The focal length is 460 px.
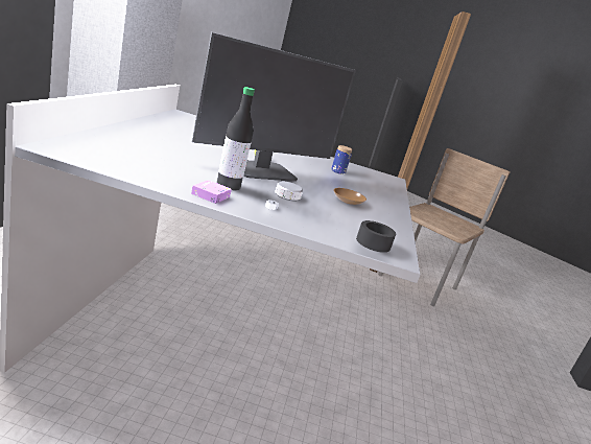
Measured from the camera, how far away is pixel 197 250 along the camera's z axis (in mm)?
2660

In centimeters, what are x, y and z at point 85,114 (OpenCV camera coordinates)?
(-69.3, -35.6, 155.0)

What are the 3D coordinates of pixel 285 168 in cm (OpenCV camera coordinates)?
(-3.7, -20.2, 174.0)

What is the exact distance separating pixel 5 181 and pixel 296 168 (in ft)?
3.129

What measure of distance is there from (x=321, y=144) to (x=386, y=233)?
55.8cm

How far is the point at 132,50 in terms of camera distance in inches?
97.86

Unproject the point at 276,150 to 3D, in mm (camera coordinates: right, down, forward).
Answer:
(-69, -256, 1653)

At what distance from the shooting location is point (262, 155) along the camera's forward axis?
1.646m

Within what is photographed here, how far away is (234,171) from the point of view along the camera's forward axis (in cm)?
138.2

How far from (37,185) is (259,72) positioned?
76.4 centimetres

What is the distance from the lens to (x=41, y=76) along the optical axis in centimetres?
230.4

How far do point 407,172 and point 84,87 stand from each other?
1856mm

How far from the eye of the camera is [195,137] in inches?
58.65

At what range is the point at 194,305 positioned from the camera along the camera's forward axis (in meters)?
2.166

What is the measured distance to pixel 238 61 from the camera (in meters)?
1.443

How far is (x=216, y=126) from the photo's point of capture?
1.506m
